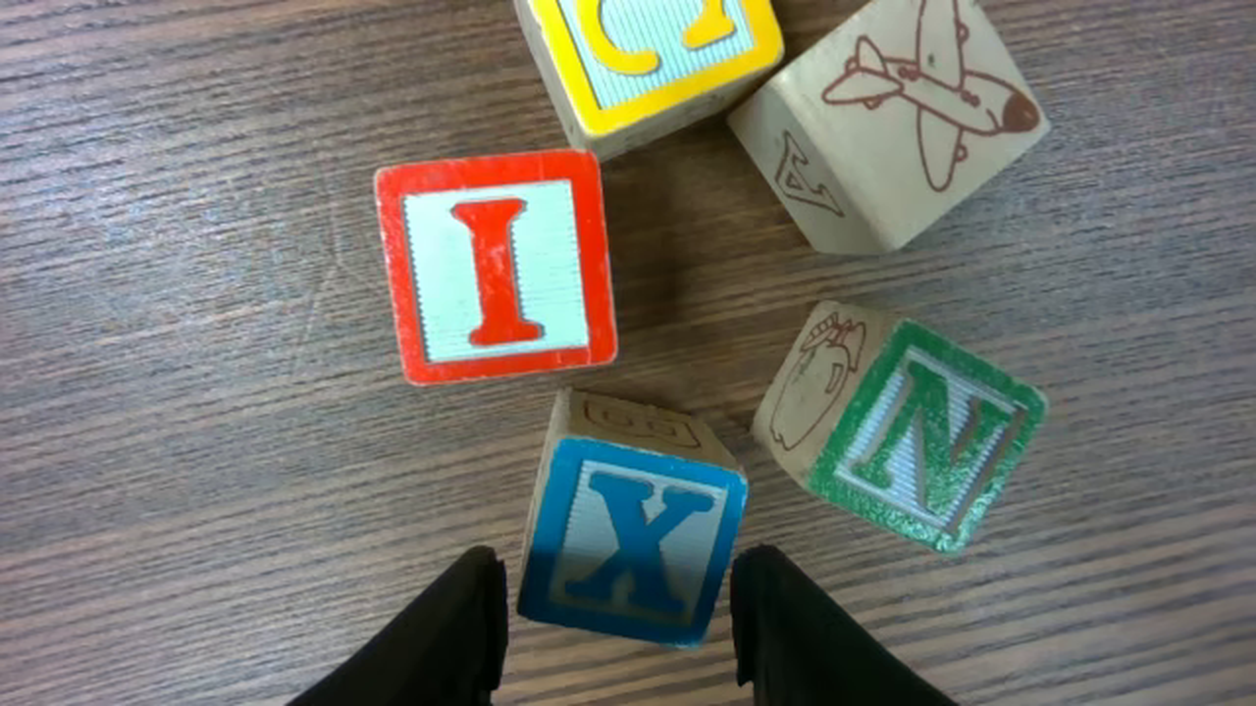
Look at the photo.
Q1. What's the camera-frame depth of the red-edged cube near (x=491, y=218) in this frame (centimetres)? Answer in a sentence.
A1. The red-edged cube near (x=491, y=218) has a depth from the camera of 8.5 cm.

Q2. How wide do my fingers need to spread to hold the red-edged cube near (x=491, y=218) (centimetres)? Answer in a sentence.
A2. The physical width of the red-edged cube near (x=491, y=218) comes out to 2.9 cm.

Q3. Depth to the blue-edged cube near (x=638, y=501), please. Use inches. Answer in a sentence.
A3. Along the camera's viewing axis, the blue-edged cube near (x=638, y=501) is 3.6 in out.

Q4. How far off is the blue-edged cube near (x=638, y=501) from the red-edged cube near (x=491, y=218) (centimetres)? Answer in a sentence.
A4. From the red-edged cube near (x=491, y=218) to the blue-edged cube near (x=638, y=501) it is 4.5 cm.

